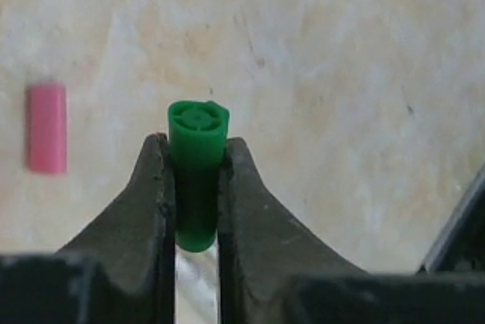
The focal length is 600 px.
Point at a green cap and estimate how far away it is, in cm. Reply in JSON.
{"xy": [196, 122], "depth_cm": 12.0}
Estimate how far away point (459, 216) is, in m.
0.38
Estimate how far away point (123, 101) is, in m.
0.23
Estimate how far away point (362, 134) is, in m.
0.32
